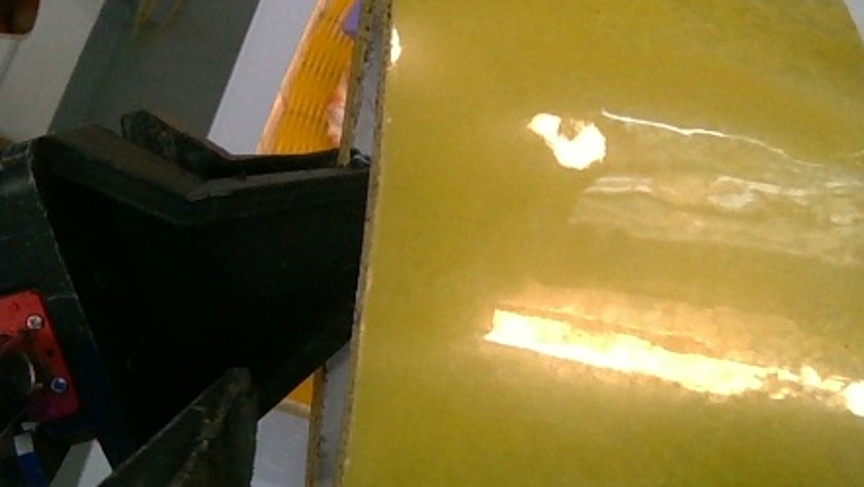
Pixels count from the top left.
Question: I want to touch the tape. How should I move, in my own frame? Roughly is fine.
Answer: Right by 1 cm / up by 3 cm / back by 2 cm.

